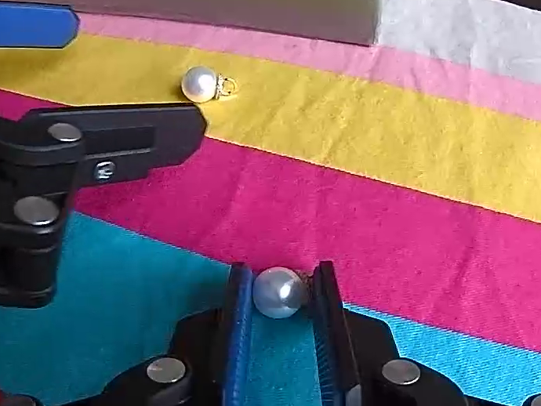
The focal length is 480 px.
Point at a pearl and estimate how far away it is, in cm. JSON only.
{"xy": [281, 292], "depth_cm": 11.9}
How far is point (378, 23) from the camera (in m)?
0.181
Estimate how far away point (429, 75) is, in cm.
17.9
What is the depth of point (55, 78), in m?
0.196
